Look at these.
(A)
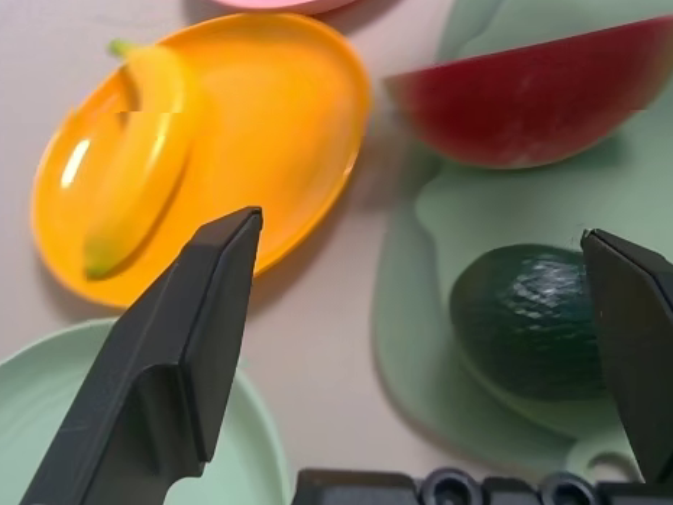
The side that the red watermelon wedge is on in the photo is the right.
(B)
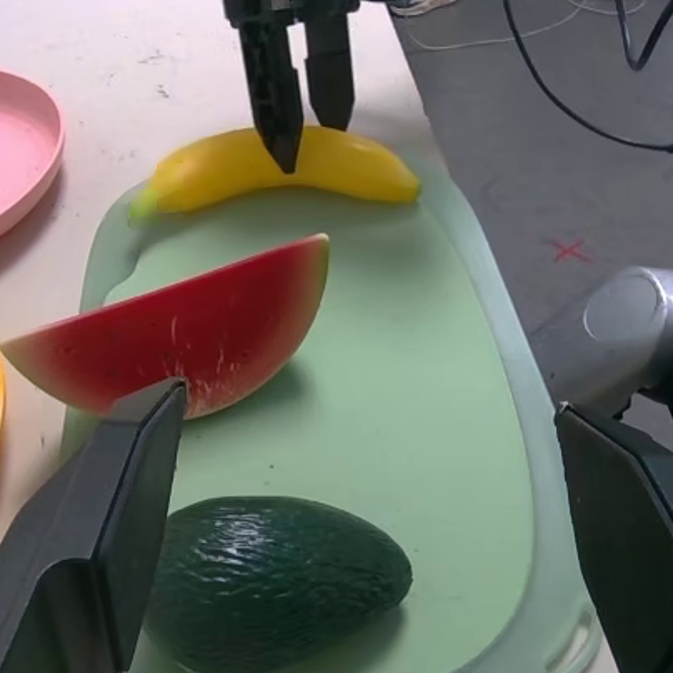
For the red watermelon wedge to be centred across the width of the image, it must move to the right.
